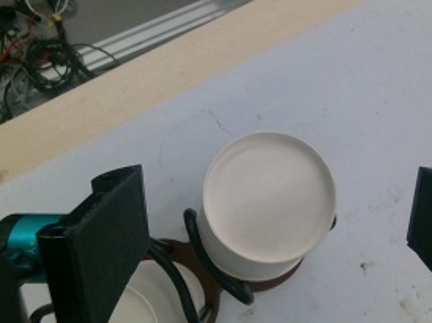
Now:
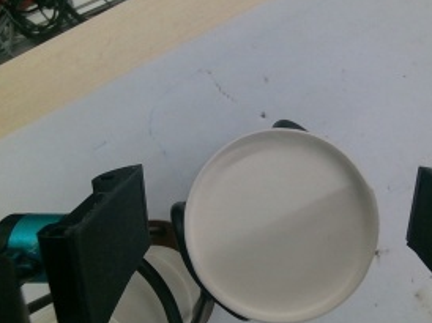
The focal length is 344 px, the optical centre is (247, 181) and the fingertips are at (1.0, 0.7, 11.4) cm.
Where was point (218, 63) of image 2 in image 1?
[218, 104]
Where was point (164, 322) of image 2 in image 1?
[180, 309]
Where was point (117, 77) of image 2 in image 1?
[132, 118]
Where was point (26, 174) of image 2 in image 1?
[50, 200]
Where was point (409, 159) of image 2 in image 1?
[385, 183]
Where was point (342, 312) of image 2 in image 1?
[335, 322]
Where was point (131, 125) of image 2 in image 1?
[143, 157]
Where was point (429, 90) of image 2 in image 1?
[399, 124]
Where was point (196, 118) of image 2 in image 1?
[200, 150]
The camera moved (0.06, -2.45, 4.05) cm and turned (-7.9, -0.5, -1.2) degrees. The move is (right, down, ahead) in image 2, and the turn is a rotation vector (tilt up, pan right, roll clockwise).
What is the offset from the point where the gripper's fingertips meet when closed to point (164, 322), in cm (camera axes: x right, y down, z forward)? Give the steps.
Match in image 1: (180, 309)
Lens distortion: small
Corrected for the turn = (180, 309) rotated by (7.9, 0.5, 1.2) degrees = (184, 256)
Disparity in y = 256 - 322 = -66 px
Pixels from centre = 256 - 181 = 75 px
Depth = (focal length * move down - pixels from centre * move ahead) / disparity = (344 * (-2.45) - 75 * 4.05) / (-66) = (-842.8 - 303.75) / (-66) = -1146.55 / (-66) = 17.4 cm
Right of the camera = (x - centre x) * depth / focal length = (164 - 247) * 17.4 / 344 = -4.2 cm
Down from the camera = (y - centre y) * depth / focal length = (322 - 181) * 17.4 / 344 = 7.1 cm
Offset = (right, down, depth) - fingertips = (-4.2, 7.1, 17.4) - (1.0, 0.7, 11.4) = (-5.2, 6.4, 6.0) cm
If I closed now, would that point be between the fingertips? no
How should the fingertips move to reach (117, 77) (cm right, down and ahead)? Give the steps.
Match in image 1: (132, 118)
Lens distortion: small
Corrected for the turn = (132, 118) rotated by (7.9, 0.5, 1.2) degrees = (133, 65)
Disparity in x = 133 - 117 = 16 px
Pixels from centre = 133 - 247 = -114 px
Depth = (focal length * move right - pixels from centre * move ahead) / disparity = (344 * 0.06 - (-114) * 4.05) / 16 = (20.64 - (-461.7)) / 16 = 482.34 / 16 = 30.1 cm
Right of the camera = (x - centre x) * depth / focal length = (117 - 247) * 30.1 / 344 = -11.4 cm
Down from the camera = (y - centre y) * depth / focal length = (77 - 181) * 30.1 / 344 = -9.1 cm
Offset = (right, down, depth) - fingertips = (-11.4, -9.1, 30.1) - (1.0, 0.7, 11.4) = (-12.4, -9.8, 18.7) cm
If I closed now, would that point be between the fingertips? no
